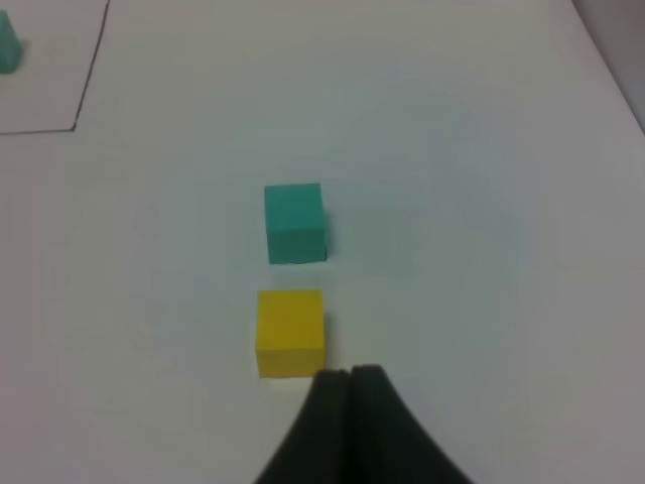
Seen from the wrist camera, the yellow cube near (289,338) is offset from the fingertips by 1.7 centimeters left.
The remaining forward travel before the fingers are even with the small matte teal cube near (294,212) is 29.6 centimeters.
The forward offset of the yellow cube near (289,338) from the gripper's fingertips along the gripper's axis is 21.2 centimeters.
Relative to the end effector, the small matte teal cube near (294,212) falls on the left.
